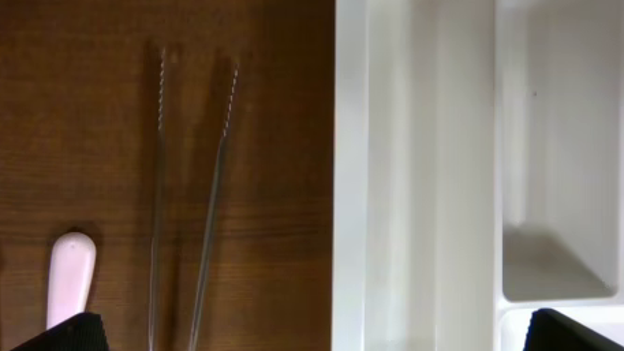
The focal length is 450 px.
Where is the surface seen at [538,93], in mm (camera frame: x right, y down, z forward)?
(154, -56, 298)

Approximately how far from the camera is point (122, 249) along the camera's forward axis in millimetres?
251

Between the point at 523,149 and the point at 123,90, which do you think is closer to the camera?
the point at 123,90

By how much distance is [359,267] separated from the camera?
22.2 centimetres

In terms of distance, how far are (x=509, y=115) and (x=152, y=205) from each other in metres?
0.234

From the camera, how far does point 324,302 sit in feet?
0.886

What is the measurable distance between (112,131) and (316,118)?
0.117m

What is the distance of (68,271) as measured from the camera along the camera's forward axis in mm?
241

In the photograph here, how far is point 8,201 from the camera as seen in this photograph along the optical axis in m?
0.242

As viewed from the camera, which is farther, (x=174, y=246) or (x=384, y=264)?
(x=384, y=264)

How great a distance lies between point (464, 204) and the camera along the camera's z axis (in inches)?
10.28

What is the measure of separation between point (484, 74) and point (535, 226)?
11.6 cm

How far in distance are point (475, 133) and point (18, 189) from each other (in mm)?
257

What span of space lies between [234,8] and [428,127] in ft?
0.459

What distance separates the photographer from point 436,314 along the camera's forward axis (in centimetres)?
28.0

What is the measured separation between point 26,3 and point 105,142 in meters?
0.087

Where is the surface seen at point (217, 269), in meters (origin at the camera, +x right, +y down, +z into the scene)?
(-0.055, 0.055, 0.260)

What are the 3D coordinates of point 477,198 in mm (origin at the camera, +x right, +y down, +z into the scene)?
(94, 13, 251)

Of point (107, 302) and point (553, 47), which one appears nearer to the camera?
point (107, 302)

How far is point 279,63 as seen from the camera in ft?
0.883

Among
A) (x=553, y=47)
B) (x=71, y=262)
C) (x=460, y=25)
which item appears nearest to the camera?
(x=71, y=262)

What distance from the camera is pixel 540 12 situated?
0.973 feet

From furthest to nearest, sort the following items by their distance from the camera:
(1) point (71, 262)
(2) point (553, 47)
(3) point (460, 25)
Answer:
(2) point (553, 47) > (3) point (460, 25) > (1) point (71, 262)
